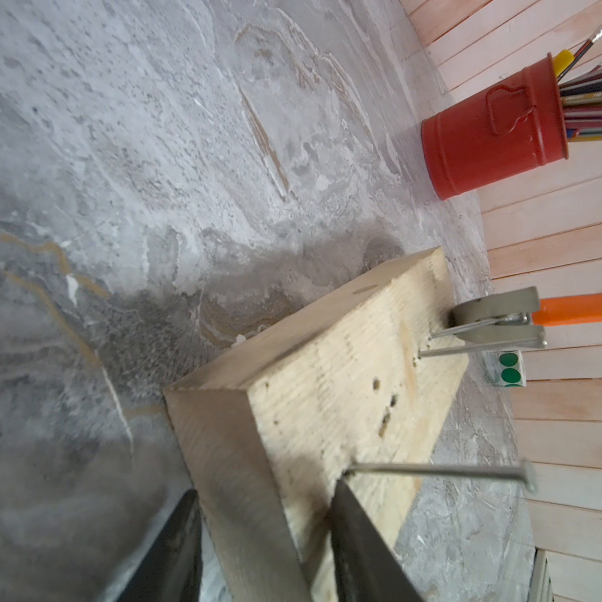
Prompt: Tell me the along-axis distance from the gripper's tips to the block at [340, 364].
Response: ~28 mm

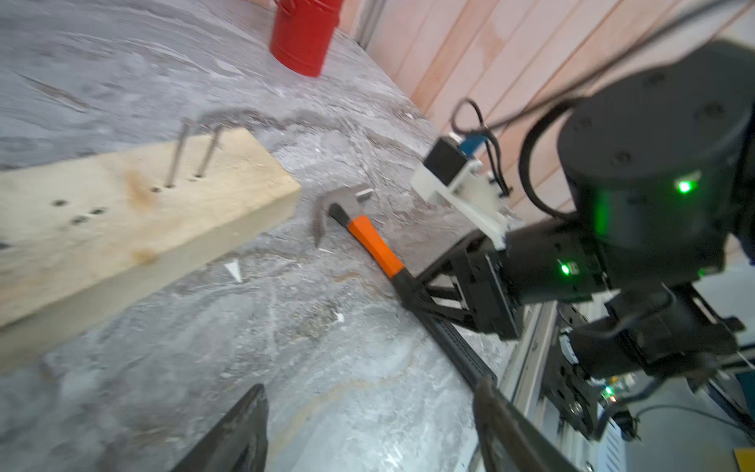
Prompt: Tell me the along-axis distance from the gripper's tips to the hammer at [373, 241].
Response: ~186 mm

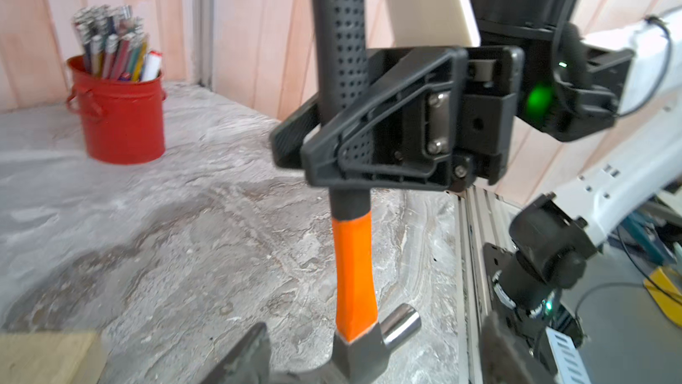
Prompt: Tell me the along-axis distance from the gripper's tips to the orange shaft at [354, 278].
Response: ~37 mm

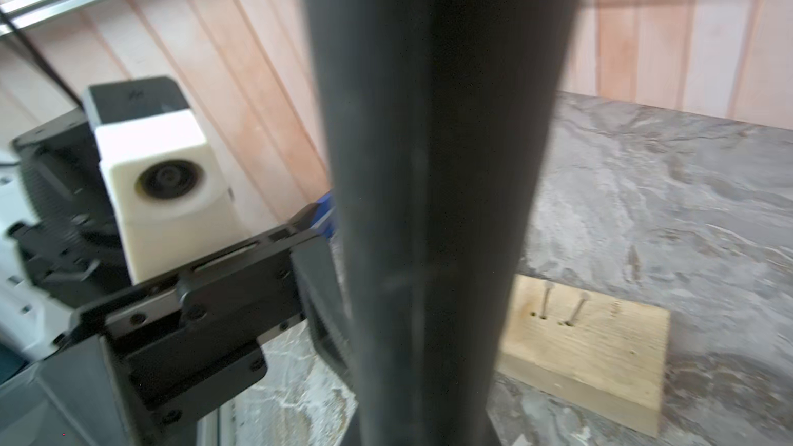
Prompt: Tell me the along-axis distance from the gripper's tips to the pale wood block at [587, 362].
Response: ~126 mm

